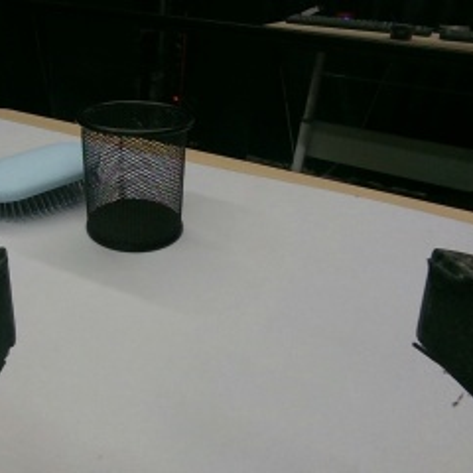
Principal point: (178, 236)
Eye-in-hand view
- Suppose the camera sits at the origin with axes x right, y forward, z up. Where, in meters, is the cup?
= (-0.029, 0.289, 0.069)
